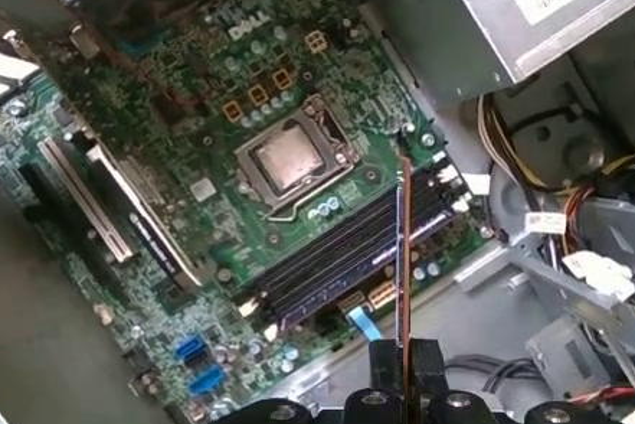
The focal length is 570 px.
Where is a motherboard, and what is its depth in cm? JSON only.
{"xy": [202, 172], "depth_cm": 35.9}
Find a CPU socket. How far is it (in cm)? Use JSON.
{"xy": [304, 152], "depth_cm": 35.9}
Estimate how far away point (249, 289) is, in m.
0.35
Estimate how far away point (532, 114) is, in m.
0.39
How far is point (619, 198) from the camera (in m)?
0.31
